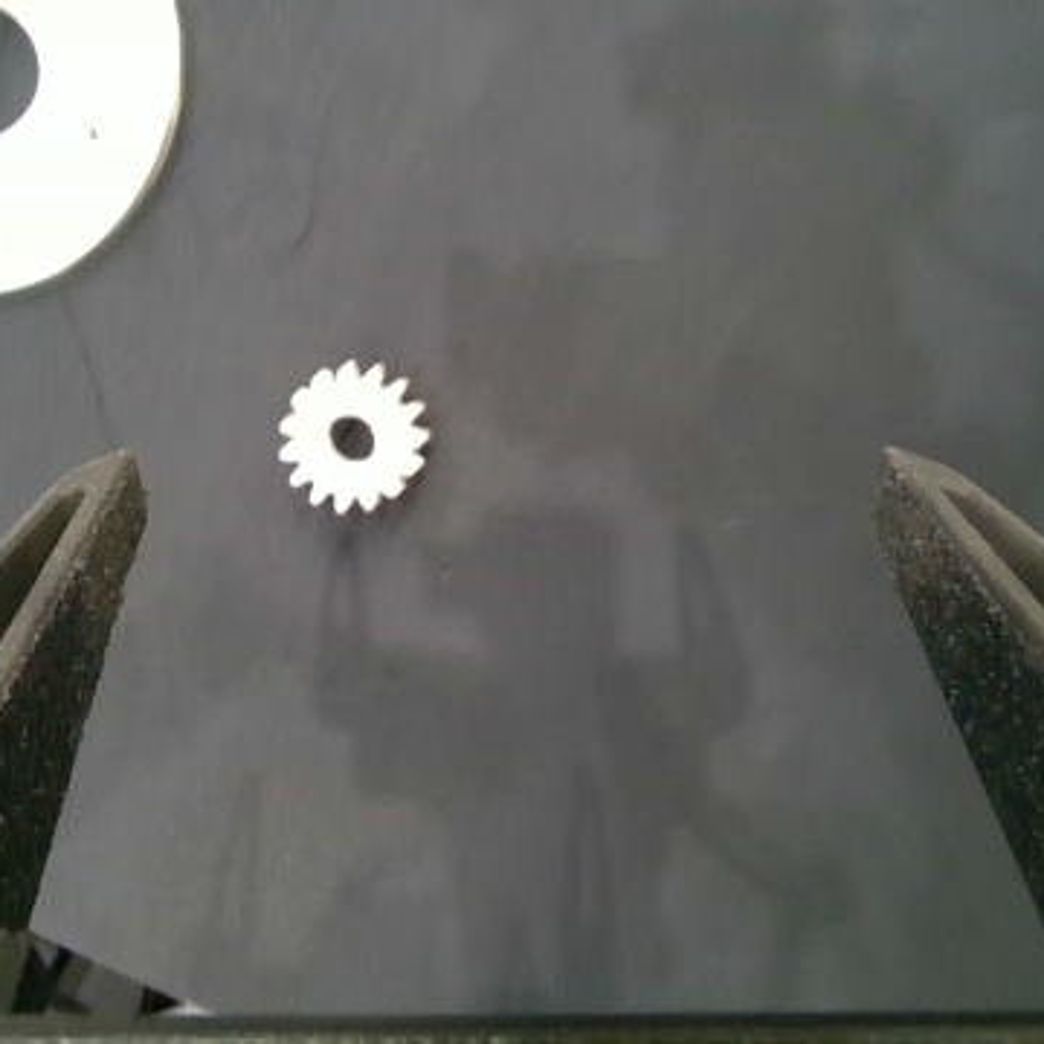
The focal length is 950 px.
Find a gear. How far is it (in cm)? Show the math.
Position in the image: (358, 436)
Opposite edges: (305, 389), (405, 489)
Span in the image = sqrt((405 - 305)^2 + (489 - 389)^2) = 141 px
Physical span: about 4.1 cm
Distance from the camera = focal length * physical span / span in the image = 950 * 4.1 / 141 = 27.6 cm
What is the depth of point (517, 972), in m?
0.29
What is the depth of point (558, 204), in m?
0.29
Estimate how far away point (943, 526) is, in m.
0.11
